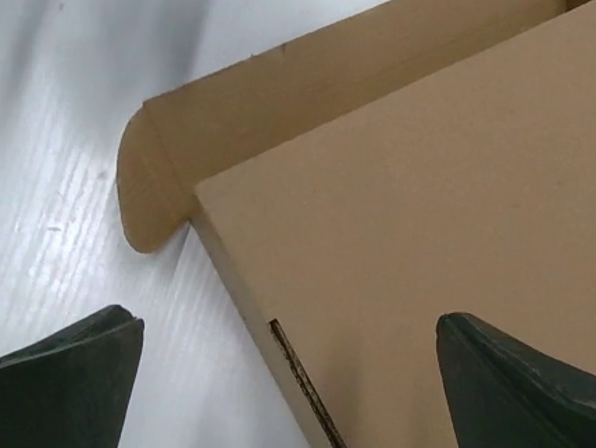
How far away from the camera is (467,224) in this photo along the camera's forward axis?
0.763 ft

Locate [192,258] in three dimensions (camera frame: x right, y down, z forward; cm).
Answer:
(-5.2, 1.7, 26.9)

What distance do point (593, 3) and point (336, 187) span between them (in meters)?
0.17

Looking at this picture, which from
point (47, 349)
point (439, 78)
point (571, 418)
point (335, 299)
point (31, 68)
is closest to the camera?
point (571, 418)

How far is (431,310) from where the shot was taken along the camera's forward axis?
8.68 inches

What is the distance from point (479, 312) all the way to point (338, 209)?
0.07 m

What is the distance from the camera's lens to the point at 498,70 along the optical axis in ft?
0.83

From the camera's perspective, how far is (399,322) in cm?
21.7

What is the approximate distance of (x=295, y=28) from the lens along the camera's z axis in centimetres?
30.9

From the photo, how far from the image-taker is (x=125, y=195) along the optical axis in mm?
232

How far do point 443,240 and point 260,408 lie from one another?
11.8 centimetres

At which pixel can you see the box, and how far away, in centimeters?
[478, 234], 23.2 centimeters

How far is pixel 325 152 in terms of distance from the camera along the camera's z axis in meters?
0.23

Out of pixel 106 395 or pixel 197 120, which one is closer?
pixel 106 395

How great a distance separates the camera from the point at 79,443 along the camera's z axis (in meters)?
0.11

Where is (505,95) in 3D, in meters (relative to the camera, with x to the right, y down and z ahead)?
(0.094, -0.058, 0.251)

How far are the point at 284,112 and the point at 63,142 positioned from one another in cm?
11.1

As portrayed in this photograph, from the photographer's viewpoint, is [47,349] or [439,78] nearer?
[47,349]
